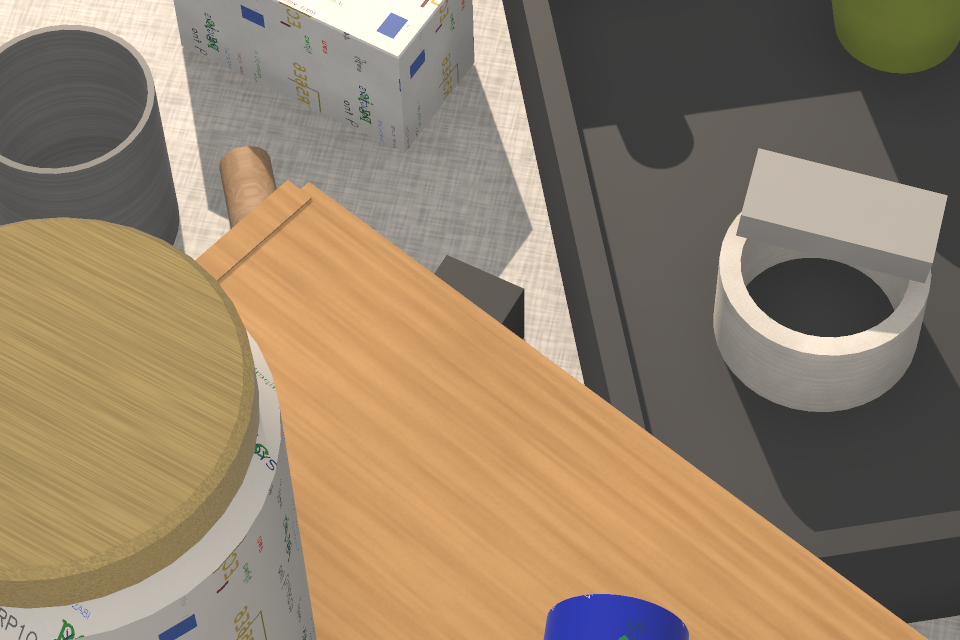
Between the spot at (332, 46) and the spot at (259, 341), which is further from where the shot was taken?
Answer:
the spot at (332, 46)
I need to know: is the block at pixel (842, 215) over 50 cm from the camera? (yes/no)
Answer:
yes
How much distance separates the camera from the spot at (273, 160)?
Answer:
127.0 cm
